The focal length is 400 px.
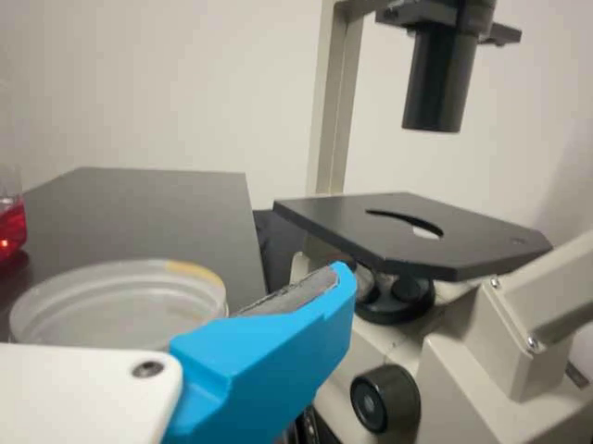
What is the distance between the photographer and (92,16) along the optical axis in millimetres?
926

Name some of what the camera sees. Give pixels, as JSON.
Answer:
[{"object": "dish", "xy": [112, 300]}]

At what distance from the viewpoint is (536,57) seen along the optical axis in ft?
2.777

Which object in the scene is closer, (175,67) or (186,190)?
(186,190)

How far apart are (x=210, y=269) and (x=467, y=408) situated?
0.616 feet

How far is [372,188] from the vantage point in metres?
1.090

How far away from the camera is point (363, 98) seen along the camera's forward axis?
1.018 meters

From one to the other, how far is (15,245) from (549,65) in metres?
0.952

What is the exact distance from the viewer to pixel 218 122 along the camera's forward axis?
1021mm

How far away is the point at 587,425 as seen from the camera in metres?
0.276

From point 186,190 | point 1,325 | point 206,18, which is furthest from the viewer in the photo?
point 206,18

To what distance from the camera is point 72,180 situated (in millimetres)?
522

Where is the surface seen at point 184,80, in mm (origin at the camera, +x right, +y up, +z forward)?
(-272, 342, 984)

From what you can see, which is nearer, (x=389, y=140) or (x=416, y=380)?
(x=416, y=380)

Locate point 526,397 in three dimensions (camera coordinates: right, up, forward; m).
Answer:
(0.144, -0.111, 0.257)

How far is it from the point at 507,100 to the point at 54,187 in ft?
2.935

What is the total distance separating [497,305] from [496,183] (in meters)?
0.790

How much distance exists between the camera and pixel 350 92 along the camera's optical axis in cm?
43.9
